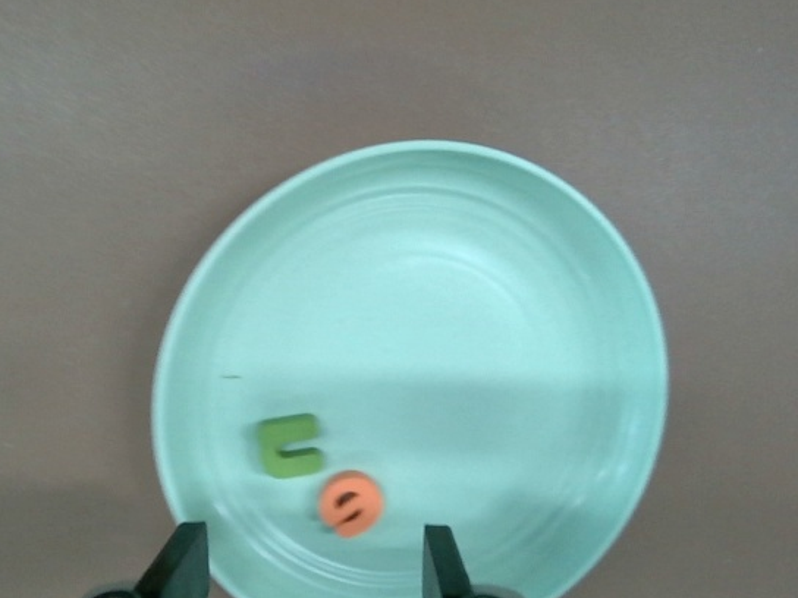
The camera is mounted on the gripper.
Vertical direction from the tool axis to the blue plate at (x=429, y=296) in wrist view: Up.
gripper lateral delta to the blue plate: Right: 1.6 inches.
approach-axis distance from the fingertips to the blue plate: 2.8 inches.
